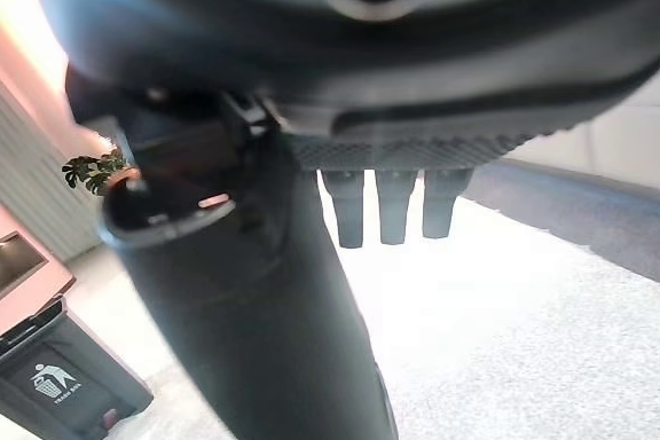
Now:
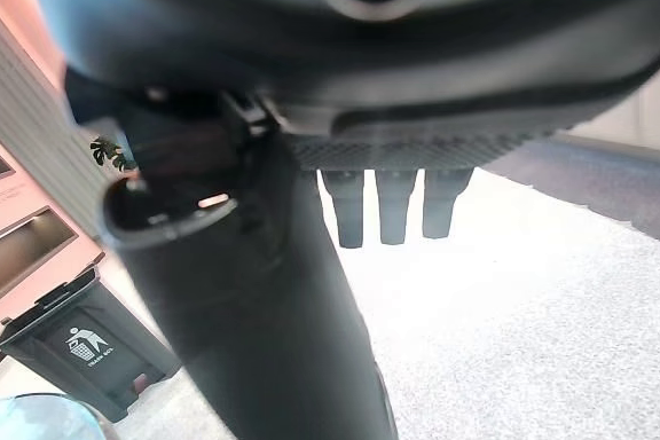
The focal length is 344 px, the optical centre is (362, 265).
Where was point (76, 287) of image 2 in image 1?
[42, 320]
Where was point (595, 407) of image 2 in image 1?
[559, 431]
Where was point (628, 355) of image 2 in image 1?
[588, 378]
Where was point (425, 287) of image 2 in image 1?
[400, 311]
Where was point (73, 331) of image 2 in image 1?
[39, 368]
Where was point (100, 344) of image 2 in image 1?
[67, 380]
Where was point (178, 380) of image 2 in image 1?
[150, 415]
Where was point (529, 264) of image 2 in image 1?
[497, 287]
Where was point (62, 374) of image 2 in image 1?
[27, 412]
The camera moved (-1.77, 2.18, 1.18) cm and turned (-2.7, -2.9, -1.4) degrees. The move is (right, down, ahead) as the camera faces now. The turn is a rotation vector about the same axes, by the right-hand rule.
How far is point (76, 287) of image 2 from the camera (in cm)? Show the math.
Same point in image 1: (42, 320)
Lens distortion: small
Without the rotation = (42, 320) rotated by (2.7, 2.9, 1.4) degrees = (74, 294)
Shift in y = 294 − 287 = 7 px, too small to triangulate
Depth by eye ≈ 81.9 cm
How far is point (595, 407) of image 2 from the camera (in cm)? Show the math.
Same point in image 1: (559, 431)
Lens distortion: small
Without the rotation = (559, 431) rotated by (2.7, 2.9, 1.4) degrees = (574, 421)
Shift in x = 574 − 595 = -21 px
Pixels from centre = 574 − 362 = 212 px
Depth = (focal length × move right − pixels from centre × move ahead) / shift = (344 × (-1.77) − 212 × 1.18) / (-21) = (-608.88 − 250.16) / (-21) = -859.04 / (-21) = 40.9 cm
